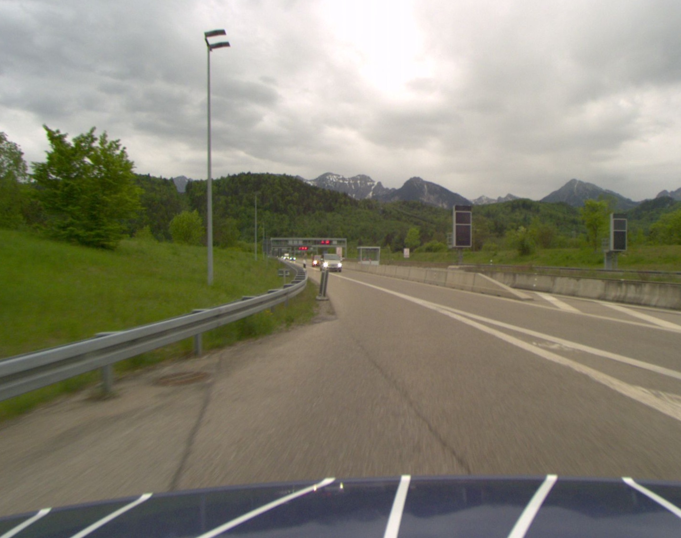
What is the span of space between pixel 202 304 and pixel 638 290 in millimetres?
15150

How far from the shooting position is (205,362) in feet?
24.3

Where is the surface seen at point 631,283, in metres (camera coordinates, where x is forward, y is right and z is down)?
(14.99, 11.22, 0.56)

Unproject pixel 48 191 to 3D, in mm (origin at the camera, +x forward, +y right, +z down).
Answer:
(22903, -13438, -3705)

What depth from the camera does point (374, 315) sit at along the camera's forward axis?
12.2 m

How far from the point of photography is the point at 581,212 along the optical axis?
4827cm

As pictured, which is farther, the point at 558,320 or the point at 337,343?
the point at 558,320

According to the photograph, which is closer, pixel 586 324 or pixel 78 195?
pixel 586 324

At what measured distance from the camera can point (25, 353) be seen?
298 inches

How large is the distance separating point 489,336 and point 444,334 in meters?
0.90

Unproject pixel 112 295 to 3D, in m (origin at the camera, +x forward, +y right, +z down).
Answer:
(12.23, -5.67, 0.67)

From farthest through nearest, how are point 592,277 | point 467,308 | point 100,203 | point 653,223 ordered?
point 653,223 > point 100,203 > point 592,277 > point 467,308

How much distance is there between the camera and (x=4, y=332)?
7.90 metres

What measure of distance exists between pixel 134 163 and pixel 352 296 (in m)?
15.0

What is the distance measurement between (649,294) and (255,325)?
1402 cm

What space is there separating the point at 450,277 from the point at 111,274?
1547cm

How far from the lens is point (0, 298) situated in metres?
9.60

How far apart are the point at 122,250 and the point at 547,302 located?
70.4ft

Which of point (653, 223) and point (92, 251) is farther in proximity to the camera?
point (653, 223)

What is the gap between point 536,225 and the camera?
230ft

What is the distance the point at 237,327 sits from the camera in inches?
305

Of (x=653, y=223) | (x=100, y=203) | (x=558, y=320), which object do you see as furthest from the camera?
(x=653, y=223)

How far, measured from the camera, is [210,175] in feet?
60.7
